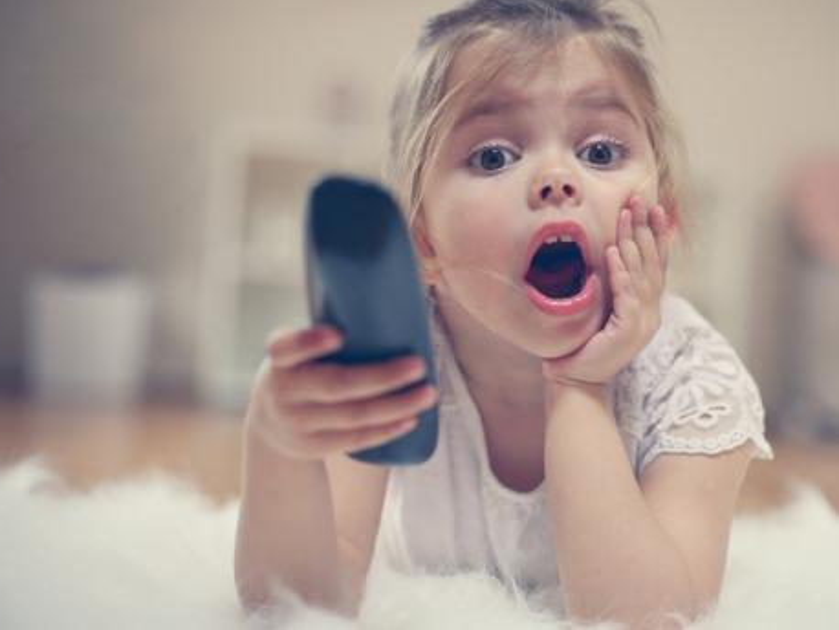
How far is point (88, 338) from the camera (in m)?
2.30
